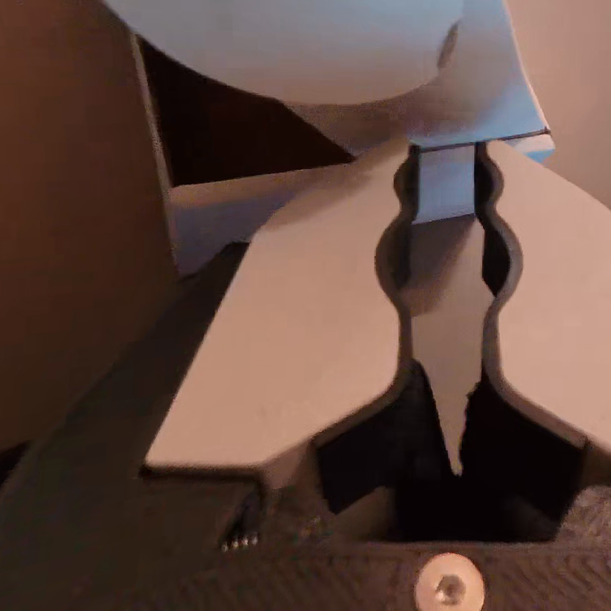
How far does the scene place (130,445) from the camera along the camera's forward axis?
0.250 ft

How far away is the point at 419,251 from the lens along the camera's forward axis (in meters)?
0.201

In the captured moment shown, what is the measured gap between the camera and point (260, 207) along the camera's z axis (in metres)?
0.149

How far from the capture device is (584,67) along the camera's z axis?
9.21 inches

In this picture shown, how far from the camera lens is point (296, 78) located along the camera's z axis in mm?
94

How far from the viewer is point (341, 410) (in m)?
0.074

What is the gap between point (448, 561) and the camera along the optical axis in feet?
0.185
